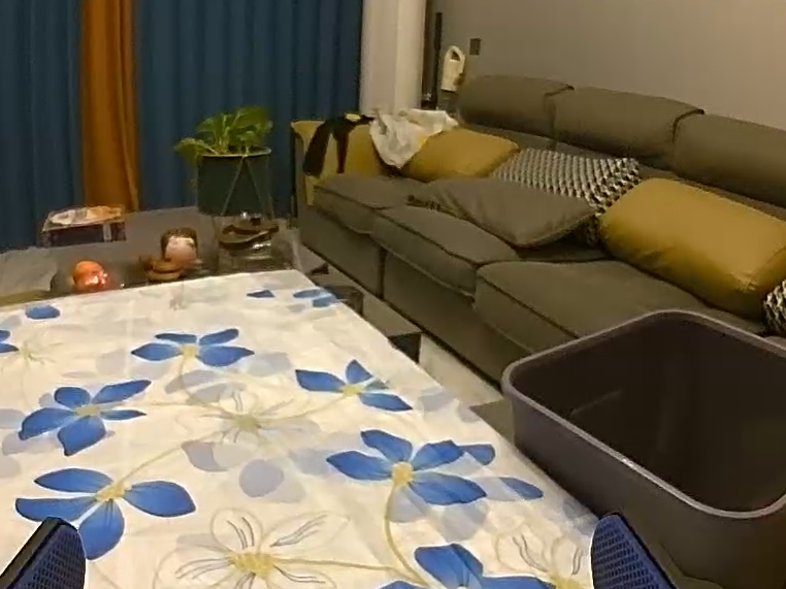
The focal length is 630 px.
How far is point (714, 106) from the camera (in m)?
1.865
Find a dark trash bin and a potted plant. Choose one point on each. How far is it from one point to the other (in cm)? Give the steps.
Dark trash bin: at (715, 434), depth ≈ 49.4 cm
Potted plant: at (228, 151), depth ≈ 148.2 cm
Offset across the image ≈ 83.4 cm
Depth offset = 148.2 − 49.4 = 98.8 cm
Total distance = √(offset across the image² + depth offset²) = √(83.4² + 98.8²) = 129.3 cm
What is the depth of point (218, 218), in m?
1.468
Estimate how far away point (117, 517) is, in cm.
35.3
